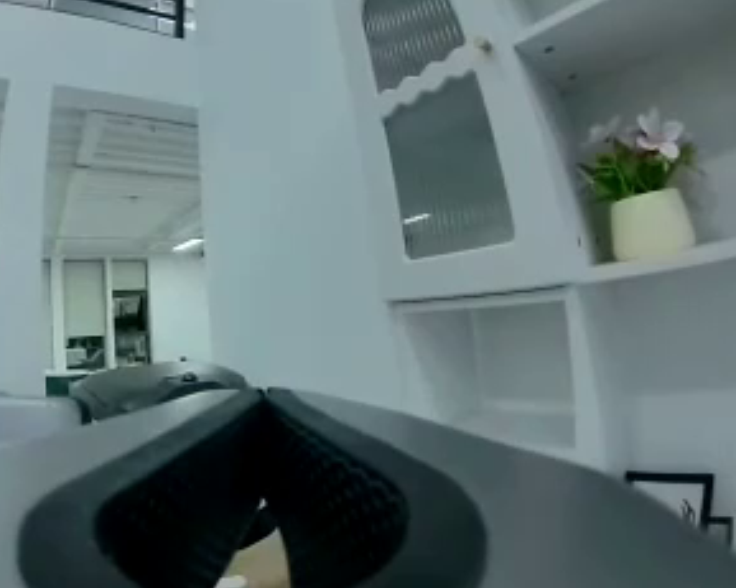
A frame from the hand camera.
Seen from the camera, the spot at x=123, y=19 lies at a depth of 1632 mm.
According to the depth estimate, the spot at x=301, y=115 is 1170 mm from the camera.
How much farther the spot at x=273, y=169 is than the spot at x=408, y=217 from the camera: 694 mm.
